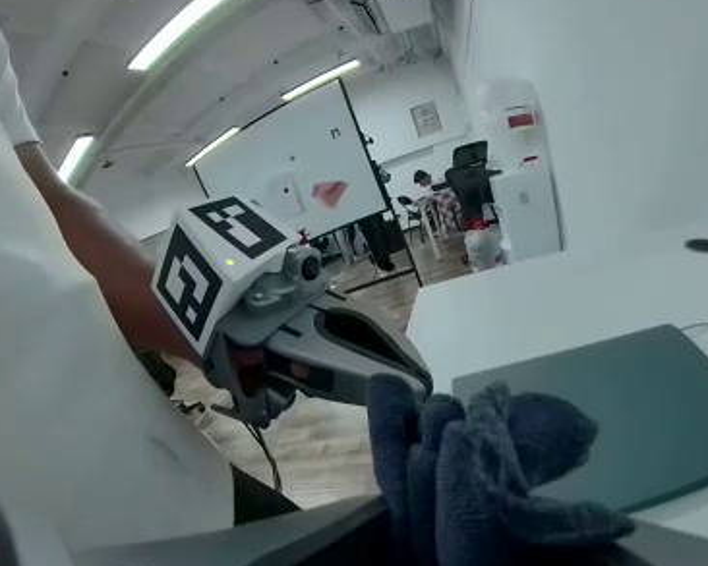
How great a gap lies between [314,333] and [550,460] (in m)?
0.16

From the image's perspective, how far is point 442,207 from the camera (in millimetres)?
2916

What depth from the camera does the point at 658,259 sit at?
274 mm

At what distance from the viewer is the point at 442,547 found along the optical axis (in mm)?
58

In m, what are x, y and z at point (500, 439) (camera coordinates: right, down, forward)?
(0.038, 0.043, 0.065)

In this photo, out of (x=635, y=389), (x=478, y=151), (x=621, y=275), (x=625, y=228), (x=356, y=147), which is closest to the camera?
(x=635, y=389)

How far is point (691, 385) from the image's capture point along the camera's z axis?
10.5 cm

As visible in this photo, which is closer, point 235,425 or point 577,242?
point 577,242

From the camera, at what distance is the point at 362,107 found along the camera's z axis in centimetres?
462.0

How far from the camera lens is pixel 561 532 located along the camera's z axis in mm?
43

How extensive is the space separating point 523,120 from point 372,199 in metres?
0.97

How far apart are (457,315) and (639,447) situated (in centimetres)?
28.4

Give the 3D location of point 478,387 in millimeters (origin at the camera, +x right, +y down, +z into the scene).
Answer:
(104, 88, 221)

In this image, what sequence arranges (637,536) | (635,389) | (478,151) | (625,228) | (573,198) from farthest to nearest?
(478,151) → (573,198) → (625,228) → (635,389) → (637,536)

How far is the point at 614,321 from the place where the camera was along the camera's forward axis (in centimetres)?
21.9

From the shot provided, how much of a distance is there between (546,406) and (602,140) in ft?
3.50

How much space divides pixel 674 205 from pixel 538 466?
781mm

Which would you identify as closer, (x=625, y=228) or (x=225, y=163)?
(x=625, y=228)

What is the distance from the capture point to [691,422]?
8.6 centimetres

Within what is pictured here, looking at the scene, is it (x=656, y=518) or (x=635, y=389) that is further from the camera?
(x=635, y=389)

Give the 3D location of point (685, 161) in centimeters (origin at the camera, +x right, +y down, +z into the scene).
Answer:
(63.2, -31.1, 35.0)

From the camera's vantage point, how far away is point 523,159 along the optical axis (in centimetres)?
130.3

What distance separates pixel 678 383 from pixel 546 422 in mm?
177
